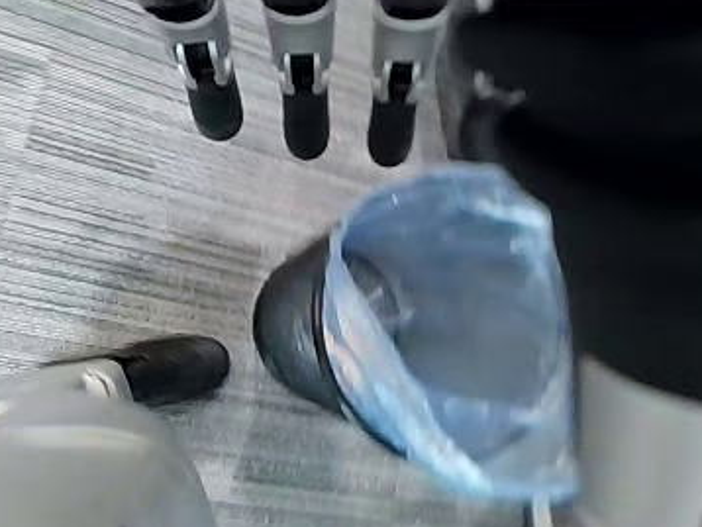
What is the distance between the camera and the point at x=38, y=51, in centimeters? Number only.

58.7

For this image, is the camera closer to the point at x=65, y=89 or not, when compared with the point at x=36, y=508? Yes or no?

no

Estimate depth: the point at x=138, y=294. [centimeters] Number only.

59.7

